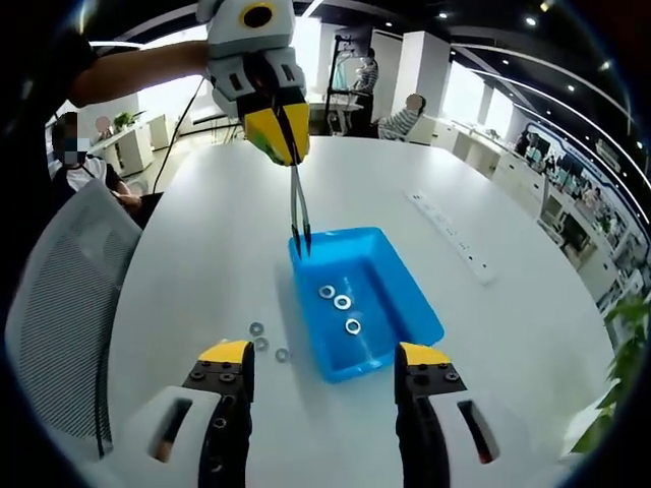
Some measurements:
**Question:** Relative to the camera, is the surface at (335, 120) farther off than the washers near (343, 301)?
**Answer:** yes

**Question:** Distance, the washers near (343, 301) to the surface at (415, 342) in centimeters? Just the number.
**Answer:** 9.9

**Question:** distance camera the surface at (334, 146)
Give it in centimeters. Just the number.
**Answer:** 67.3

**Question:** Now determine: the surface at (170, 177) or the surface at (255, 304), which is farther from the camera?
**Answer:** surface at (170, 177)

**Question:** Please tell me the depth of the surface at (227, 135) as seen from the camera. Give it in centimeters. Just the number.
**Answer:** 303.2

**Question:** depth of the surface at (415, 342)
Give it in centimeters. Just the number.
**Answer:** 20.8

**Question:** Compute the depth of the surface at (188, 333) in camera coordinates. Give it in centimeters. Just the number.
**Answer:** 19.6

